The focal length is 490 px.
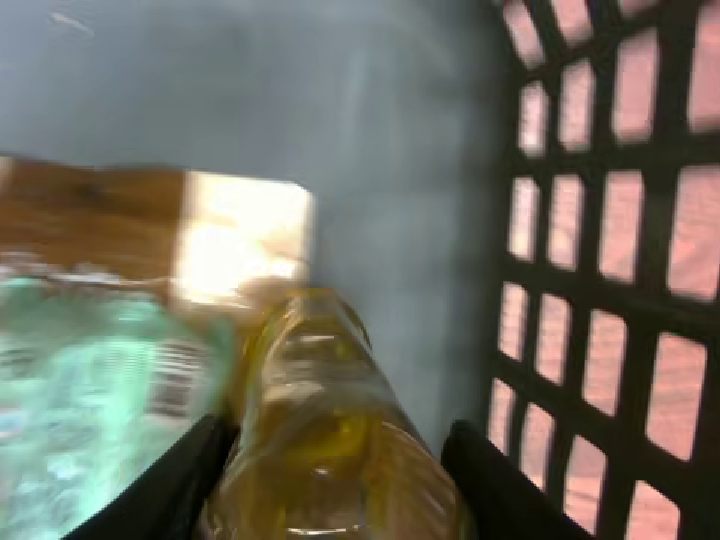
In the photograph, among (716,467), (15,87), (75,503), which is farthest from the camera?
(15,87)

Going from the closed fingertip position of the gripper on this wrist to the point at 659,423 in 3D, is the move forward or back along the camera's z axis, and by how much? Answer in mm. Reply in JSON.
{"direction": "forward", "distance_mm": 20}

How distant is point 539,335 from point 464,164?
71mm

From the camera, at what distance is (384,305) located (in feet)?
0.642

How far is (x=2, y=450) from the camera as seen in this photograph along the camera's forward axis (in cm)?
13.8

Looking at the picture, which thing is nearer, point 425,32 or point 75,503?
point 75,503

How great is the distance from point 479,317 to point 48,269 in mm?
155

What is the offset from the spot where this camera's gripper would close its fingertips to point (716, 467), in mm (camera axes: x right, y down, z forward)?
(78, 6, 6)

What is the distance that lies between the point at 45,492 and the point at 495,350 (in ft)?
0.513

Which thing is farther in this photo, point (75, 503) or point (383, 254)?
point (383, 254)

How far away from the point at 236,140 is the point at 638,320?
0.467 feet

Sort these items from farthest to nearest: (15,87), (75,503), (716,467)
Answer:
(15,87) → (75,503) → (716,467)

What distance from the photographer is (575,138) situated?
14.6 centimetres

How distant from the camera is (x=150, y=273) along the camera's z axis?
16.1 centimetres

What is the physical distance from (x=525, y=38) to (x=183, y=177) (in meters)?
0.128

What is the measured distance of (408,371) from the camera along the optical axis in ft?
0.657

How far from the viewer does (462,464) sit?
79 mm

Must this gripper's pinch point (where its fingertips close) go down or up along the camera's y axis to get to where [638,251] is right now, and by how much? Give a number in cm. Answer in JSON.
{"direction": "up", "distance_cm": 3.9}

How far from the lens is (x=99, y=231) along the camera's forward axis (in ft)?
0.525

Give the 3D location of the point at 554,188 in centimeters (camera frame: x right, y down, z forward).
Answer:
(6.1, -2.6, 15.7)

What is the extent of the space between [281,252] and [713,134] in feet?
0.428

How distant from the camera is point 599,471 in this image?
133 mm

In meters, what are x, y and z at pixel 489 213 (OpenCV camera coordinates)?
(0.050, -0.022, 0.190)

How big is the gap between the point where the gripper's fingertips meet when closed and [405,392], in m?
0.110

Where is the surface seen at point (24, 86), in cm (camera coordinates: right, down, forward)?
(-12.1, -6.6, 16.9)

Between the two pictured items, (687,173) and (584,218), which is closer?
(687,173)

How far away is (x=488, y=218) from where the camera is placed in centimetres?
19.0
